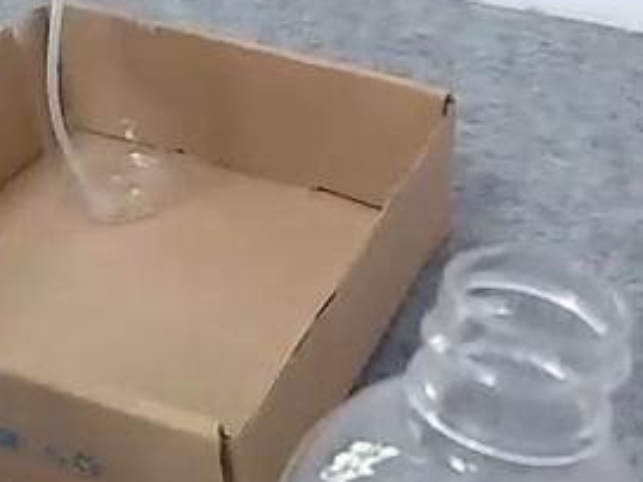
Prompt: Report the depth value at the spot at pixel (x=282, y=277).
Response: The spot at pixel (x=282, y=277) sits about 37.3 cm away.

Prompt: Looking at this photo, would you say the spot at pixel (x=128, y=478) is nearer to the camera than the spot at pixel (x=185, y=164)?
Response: Yes.

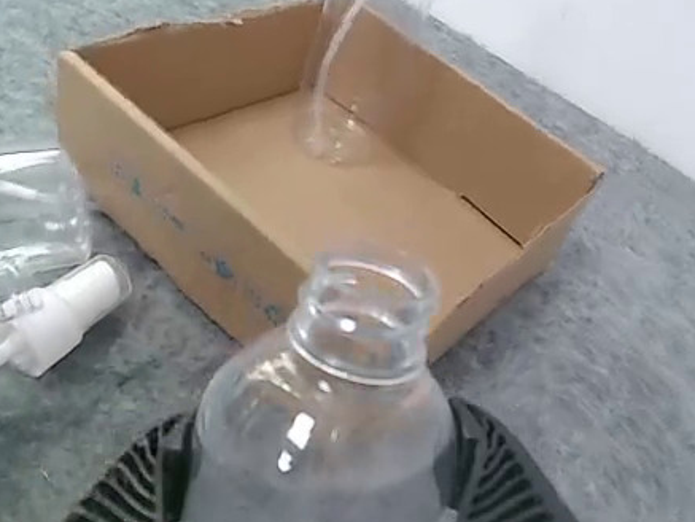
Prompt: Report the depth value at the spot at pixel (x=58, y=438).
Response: The spot at pixel (x=58, y=438) sits about 21.8 cm away.

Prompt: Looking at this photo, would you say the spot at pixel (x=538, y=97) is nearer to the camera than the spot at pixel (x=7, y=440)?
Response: No.

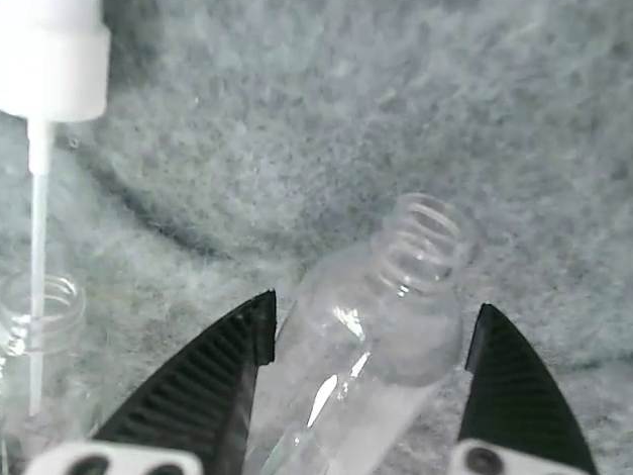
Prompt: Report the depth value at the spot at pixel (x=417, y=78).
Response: The spot at pixel (x=417, y=78) sits about 10.4 cm away.

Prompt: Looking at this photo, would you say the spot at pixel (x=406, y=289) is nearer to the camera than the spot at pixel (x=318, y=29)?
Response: No.

